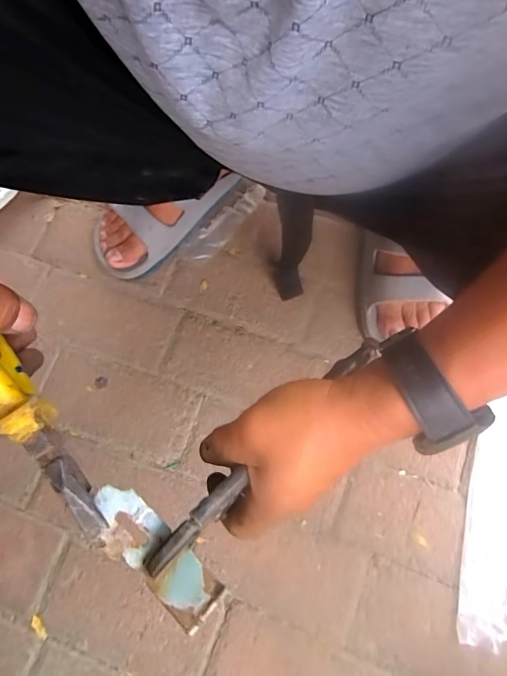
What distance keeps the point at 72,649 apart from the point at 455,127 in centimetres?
58.5

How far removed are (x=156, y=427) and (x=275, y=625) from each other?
25.9cm

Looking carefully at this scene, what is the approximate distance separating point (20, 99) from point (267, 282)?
34.9 centimetres

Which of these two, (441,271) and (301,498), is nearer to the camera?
(301,498)

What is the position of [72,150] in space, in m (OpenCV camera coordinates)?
(-0.167, -0.173, 0.394)

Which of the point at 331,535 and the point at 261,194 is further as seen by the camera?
the point at 261,194

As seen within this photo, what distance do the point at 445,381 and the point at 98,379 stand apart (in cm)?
45.0

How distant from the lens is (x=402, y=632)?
470 millimetres

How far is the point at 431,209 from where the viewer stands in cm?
46.7

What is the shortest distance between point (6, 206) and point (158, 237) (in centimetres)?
23.4

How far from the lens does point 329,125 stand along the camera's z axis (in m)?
0.208

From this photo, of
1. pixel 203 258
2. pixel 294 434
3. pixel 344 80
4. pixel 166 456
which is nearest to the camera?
pixel 344 80

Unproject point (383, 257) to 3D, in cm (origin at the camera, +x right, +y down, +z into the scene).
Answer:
(16.6, -10.3, 54.4)

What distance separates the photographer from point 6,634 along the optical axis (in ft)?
1.536

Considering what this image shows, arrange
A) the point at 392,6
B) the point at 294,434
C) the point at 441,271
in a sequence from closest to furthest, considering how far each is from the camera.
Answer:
the point at 392,6 < the point at 294,434 < the point at 441,271

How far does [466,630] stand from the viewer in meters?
0.464

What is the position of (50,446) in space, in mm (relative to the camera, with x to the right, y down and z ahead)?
(-110, 59, 231)

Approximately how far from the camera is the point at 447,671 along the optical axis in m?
0.458

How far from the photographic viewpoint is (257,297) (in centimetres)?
58.8

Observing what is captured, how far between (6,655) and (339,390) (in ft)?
1.625

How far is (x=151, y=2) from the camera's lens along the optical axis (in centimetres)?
17.5

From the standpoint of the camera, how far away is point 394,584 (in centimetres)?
48.5

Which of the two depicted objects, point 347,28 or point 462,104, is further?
point 462,104
